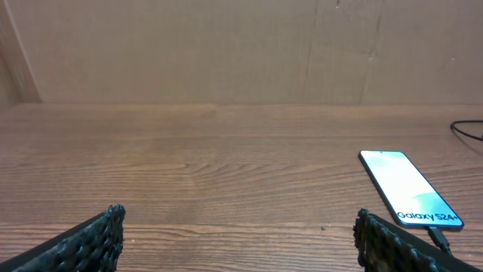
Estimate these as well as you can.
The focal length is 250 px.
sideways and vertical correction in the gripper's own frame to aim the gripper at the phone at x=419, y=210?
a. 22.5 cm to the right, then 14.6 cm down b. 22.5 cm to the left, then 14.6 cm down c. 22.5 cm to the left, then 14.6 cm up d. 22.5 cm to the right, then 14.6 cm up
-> a
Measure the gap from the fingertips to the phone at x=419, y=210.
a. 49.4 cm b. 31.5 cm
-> b
